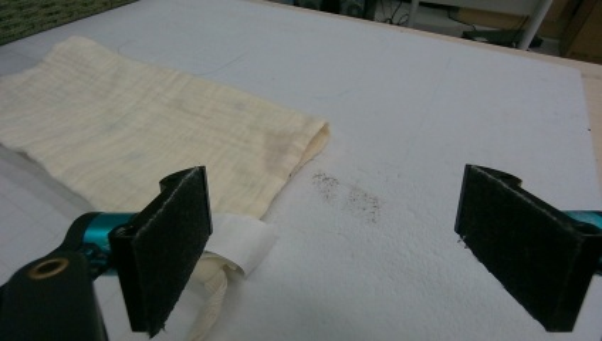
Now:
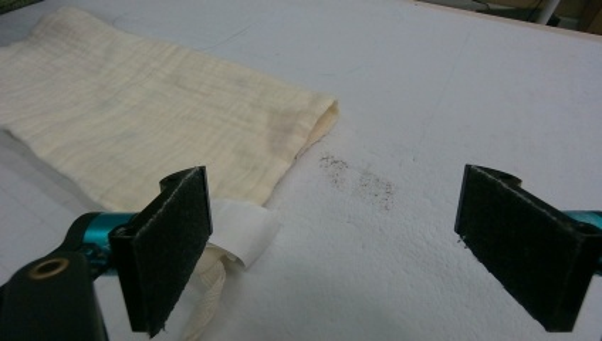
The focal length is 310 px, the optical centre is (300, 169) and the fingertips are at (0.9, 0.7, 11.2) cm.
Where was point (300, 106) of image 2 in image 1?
[294, 127]
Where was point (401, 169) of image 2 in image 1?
[387, 185]
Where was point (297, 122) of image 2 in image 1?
[291, 143]
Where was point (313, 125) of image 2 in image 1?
[306, 145]
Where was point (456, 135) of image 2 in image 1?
[437, 153]
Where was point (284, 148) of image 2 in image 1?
[280, 167]
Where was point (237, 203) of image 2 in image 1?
[237, 217]
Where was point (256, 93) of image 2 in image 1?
[253, 115]
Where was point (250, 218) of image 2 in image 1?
[249, 230]
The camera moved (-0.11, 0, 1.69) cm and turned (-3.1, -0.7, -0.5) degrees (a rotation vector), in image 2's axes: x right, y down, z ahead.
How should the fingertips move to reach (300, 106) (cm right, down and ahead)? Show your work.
Match in image 1: (294, 127)
Lens distortion: small
Corrected for the turn = (294, 127) rotated by (3.1, 0.7, 0.5) degrees = (298, 110)
Parallax in y = 110 - 106 = 4 px, too small to triangulate
Estimated depth ≈ 20.5 cm
Right of the camera = (x - centre x) · depth / focal length = (300 - 300) · 20.5 / 310 = 0.0 cm
Down from the camera = (y - centre y) · depth / focal length = (106 - 169) · 20.5 / 310 = -4.2 cm
Offset = (right, down, depth) - fingertips = (0.0, -4.2, 20.5) - (0.9, 0.7, 11.2) = (-0.9, -4.9, 9.3) cm
Between the fingers? no
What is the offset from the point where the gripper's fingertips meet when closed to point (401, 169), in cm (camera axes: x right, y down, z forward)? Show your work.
Match in image 1: (387, 185)
Lens distortion: small
Corrected for the turn = (387, 185) rotated by (3.1, 0.7, 0.5) degrees = (391, 169)
Parallax in x = 391 - 401 = -10 px
Pixels from centre = 391 - 300 = 91 px
Depth = (focal length · move right - pixels from centre · move ahead) / parallax = (310 · (-0.11) - 91 · 1.69) / (-10) = (-34.1 - 153.79) / (-10) = -187.89 / (-10) = 18.8 cm
Right of the camera = (x - centre x) · depth / focal length = (401 - 300) · 18.8 / 310 = 6.1 cm
Down from the camera = (y - centre y) · depth / focal length = (169 - 169) · 18.8 / 310 = 0.0 cm
Offset = (right, down, depth) - fingertips = (6.1, 0.0, 18.8) - (0.9, 0.7, 11.2) = (5.2, -0.7, 7.6) cm
Between the fingers? no
